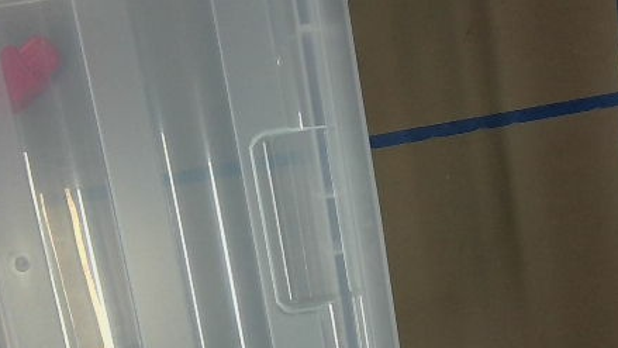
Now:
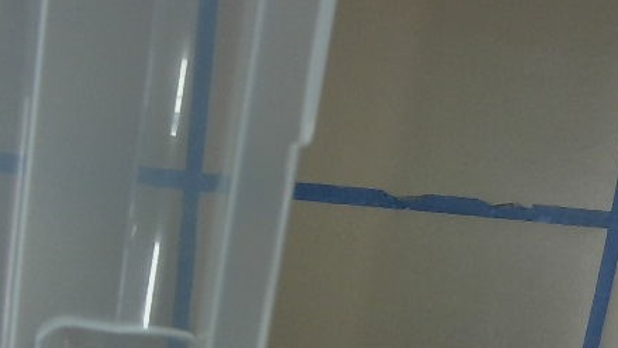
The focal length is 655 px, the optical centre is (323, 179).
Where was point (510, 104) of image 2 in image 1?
out of view
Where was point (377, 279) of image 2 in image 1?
out of view
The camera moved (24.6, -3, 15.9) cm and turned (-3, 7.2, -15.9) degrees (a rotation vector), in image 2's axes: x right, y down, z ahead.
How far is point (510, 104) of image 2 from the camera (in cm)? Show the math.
In image 1: out of view, so can't triangulate
Depth by eye ≈ 35.2 cm
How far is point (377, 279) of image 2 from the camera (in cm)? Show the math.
In image 1: out of view, so can't triangulate
Depth by eye ≈ 36.5 cm
